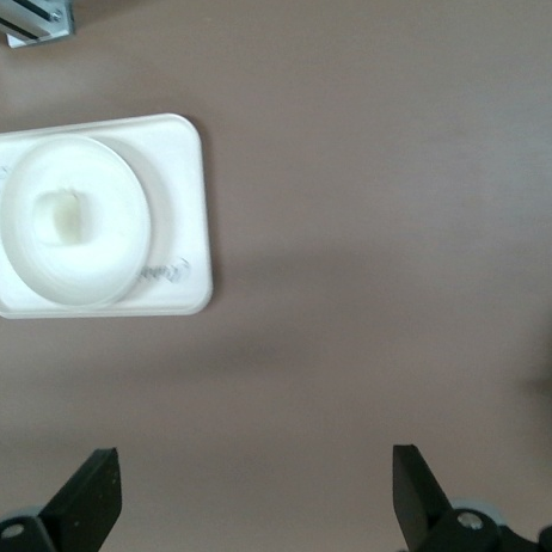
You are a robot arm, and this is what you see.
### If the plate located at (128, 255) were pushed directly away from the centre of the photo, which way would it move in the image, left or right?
left

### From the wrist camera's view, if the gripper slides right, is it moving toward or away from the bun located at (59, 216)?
away from

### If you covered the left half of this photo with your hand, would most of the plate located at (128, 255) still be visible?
no

